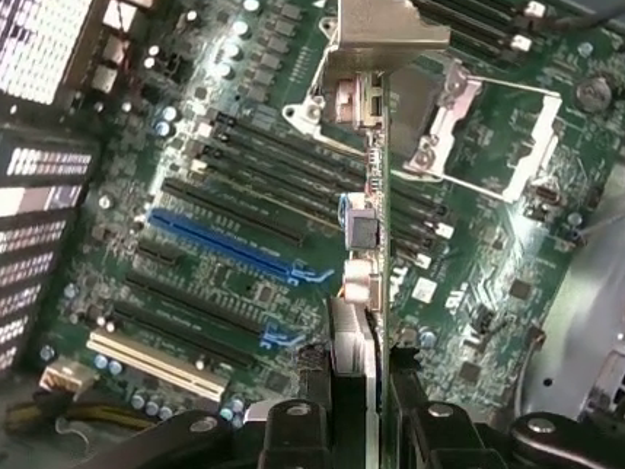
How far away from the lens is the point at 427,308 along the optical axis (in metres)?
0.347

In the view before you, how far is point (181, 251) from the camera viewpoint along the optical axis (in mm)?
348

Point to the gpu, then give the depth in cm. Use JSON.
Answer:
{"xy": [364, 281], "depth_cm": 15.6}

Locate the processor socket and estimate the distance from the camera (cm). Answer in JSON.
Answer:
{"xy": [487, 144], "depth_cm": 33.6}

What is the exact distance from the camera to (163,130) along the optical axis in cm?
33.5

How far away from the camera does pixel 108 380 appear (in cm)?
35.9

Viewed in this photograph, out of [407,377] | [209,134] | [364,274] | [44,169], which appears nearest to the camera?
[407,377]

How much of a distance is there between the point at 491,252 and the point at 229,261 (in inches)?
6.20

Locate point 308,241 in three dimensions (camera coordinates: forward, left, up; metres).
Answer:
(0.345, 0.002, -0.004)

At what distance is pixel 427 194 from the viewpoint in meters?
0.339

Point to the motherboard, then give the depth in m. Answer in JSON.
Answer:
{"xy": [516, 252], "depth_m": 0.342}

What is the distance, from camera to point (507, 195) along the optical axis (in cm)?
29.5

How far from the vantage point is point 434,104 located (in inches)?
13.09

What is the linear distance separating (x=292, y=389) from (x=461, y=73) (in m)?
0.214

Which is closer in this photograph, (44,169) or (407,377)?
(407,377)

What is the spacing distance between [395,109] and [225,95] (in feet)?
0.333

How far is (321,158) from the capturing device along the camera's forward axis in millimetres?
336

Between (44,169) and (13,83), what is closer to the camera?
(13,83)

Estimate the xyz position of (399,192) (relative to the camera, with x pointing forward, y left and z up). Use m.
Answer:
(0.335, -0.051, 0.024)

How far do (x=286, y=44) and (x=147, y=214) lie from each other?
0.426 feet
